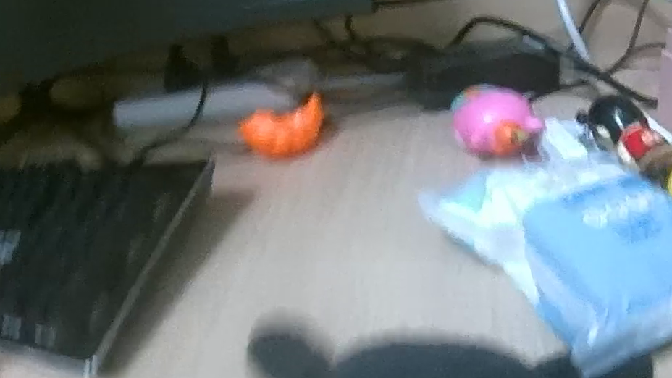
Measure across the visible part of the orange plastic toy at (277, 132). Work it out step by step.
Real size ~ 5.3 cm
Edge pixels: (245, 142), (323, 119)
Size in the image = sqrt((323 - 245)**2 + (142 - 119)**2) = 81 px
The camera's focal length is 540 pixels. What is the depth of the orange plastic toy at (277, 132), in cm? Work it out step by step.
Distance = focal length * real size / size in the image = 540 * 5.3 / 81 = 35.3 cm
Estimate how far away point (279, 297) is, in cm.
23.8
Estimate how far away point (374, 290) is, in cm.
23.3
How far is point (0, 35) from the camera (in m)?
0.328
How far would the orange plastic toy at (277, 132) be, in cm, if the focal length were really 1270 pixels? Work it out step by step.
Distance = focal length * real size / size in the image = 1270 * 5.3 / 81 = 83.1 cm
